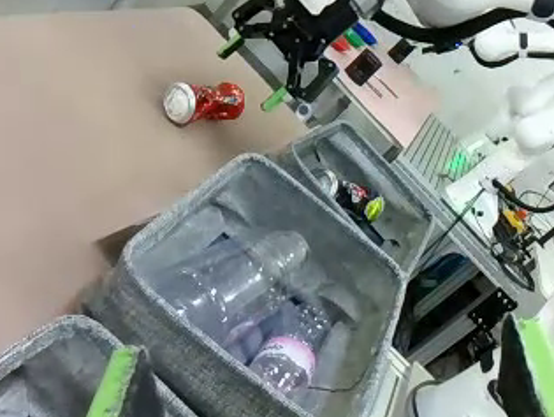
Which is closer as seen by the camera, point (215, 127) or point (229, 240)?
point (229, 240)

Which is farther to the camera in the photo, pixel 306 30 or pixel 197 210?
pixel 306 30

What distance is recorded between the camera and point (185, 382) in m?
0.446

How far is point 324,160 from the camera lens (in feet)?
3.302

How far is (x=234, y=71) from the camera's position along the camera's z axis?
40.80 inches

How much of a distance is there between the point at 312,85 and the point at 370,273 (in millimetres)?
247

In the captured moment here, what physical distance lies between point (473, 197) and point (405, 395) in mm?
1039

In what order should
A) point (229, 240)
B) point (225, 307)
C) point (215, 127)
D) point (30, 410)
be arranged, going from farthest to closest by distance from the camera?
point (215, 127)
point (229, 240)
point (225, 307)
point (30, 410)

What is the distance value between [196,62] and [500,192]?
1.388 meters

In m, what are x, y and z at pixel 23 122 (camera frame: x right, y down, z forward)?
(-0.247, -0.082, 0.586)

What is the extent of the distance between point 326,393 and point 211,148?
367 mm

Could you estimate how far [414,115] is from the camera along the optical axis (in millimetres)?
2205

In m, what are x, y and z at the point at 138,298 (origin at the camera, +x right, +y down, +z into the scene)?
(-0.097, 0.063, 0.435)

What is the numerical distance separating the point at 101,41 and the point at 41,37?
0.103 meters

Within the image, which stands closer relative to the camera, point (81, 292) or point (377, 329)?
point (81, 292)

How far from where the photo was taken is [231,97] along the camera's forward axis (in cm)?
84.2

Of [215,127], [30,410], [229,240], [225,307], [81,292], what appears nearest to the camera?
[30,410]

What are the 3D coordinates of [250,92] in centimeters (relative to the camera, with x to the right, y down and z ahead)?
(-4.3, -18.8, 102.4)

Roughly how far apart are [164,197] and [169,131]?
128 millimetres

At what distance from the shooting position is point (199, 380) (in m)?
0.442

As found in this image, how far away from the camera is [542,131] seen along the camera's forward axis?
1.675m

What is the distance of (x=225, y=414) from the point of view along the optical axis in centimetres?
44.5

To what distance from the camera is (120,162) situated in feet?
2.146
